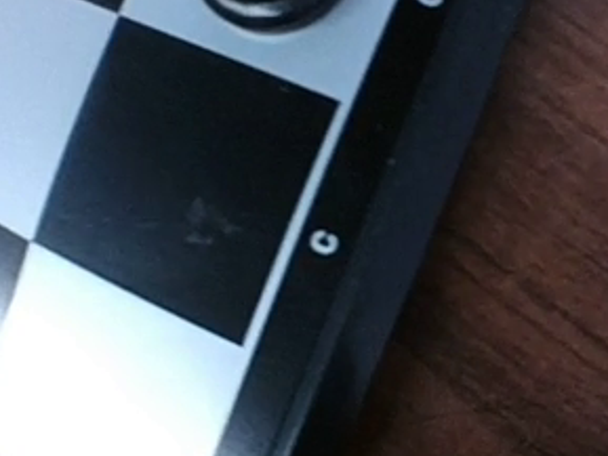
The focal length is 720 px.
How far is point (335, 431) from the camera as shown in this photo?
84 millimetres

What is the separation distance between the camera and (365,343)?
8.2 cm

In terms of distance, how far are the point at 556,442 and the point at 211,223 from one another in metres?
0.057

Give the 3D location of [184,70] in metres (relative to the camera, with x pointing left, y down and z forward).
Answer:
(0.015, -0.019, 0.086)

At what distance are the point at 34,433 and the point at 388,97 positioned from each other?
0.064 m

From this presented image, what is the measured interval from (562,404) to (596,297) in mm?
16

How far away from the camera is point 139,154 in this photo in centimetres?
8.7

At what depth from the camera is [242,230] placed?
3.33 inches

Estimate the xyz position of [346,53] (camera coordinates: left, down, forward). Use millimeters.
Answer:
(-5, -20, 82)

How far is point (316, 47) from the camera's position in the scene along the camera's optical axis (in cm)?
8.2

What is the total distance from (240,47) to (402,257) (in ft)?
0.104

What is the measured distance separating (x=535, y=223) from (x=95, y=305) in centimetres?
5.9

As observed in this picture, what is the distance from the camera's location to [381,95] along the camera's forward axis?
0.266 feet

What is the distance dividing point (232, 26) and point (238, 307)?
0.111ft

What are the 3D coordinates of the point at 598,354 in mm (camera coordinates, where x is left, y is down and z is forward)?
(-41, 18, 93)

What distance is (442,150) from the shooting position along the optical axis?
0.264 ft

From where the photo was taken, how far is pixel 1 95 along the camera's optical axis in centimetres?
9.1

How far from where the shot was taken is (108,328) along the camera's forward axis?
8.8 centimetres
